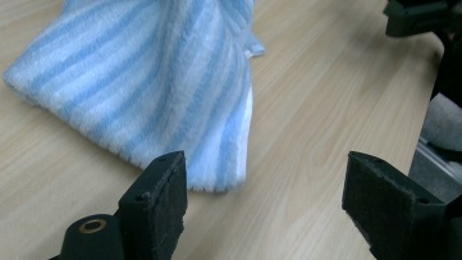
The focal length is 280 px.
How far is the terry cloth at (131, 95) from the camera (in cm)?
15.9
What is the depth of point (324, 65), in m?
0.267
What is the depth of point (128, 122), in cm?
15.3
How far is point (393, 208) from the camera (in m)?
0.075
